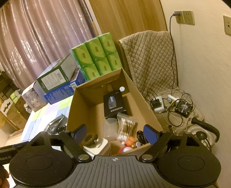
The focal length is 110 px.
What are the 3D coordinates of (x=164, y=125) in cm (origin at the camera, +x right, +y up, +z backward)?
(32.7, -16.5, -65.7)

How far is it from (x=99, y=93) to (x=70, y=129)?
230 mm

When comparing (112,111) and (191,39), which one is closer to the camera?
(112,111)

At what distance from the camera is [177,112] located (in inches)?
26.55

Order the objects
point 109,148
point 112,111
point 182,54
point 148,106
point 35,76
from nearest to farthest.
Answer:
point 148,106 → point 109,148 → point 112,111 → point 182,54 → point 35,76

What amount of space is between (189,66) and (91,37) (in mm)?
1245

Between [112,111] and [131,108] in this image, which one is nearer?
[112,111]

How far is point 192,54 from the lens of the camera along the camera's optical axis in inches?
20.95

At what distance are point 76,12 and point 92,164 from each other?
1.647m

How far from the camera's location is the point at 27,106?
1066 millimetres

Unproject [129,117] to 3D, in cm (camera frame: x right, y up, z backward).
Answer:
(4.9, -5.8, -36.5)

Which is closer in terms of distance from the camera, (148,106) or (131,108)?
(148,106)

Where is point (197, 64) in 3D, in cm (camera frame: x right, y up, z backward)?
(53.3, 23.1, -52.4)

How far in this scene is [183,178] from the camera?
0.035 metres

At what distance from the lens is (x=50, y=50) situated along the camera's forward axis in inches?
50.71

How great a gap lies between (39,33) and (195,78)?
1923mm

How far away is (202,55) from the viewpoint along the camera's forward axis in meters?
0.443

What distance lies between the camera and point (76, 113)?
354mm

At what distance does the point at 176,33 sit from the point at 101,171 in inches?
34.04

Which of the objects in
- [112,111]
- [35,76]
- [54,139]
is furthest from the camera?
[35,76]

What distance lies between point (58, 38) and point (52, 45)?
0.135m

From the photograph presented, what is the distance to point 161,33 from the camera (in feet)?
2.065

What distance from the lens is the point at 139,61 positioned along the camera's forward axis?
715 mm
